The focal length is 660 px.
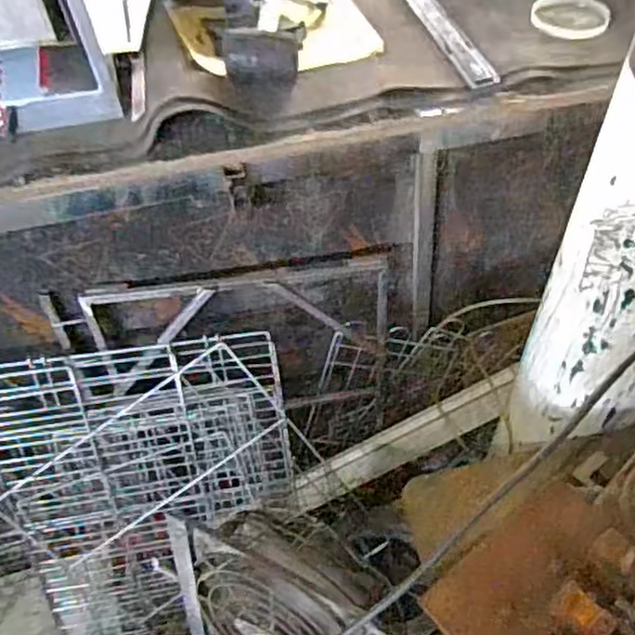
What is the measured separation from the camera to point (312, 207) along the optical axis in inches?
39.91

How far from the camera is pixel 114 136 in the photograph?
0.965m

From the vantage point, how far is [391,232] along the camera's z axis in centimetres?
107.7

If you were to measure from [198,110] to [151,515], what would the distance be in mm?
637

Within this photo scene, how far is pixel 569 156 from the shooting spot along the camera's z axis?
1.034 meters

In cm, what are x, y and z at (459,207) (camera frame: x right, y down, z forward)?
(23.0, -17.1, 107.2)

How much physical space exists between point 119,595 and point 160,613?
0.080 metres

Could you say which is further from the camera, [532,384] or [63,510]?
[63,510]

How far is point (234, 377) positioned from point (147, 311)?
16.7 centimetres

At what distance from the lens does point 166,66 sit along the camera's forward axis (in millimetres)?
1009

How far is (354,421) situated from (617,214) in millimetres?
750

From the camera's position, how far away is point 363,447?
1267 mm

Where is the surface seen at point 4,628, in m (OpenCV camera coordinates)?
(-0.583, 0.588, 1.267)

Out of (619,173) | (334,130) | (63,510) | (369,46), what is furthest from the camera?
(63,510)

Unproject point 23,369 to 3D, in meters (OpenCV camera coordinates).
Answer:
(-0.427, 0.085, 1.053)

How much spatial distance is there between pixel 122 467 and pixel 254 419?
0.741 ft

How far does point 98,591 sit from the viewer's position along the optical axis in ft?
3.919

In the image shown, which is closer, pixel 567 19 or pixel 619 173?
pixel 619 173

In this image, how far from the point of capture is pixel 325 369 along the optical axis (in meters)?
1.201

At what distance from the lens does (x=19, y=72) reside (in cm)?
97.4

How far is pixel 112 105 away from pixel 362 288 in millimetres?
439

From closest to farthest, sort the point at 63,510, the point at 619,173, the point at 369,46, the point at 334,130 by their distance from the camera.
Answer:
the point at 619,173 → the point at 334,130 → the point at 369,46 → the point at 63,510

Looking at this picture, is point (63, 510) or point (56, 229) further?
point (63, 510)
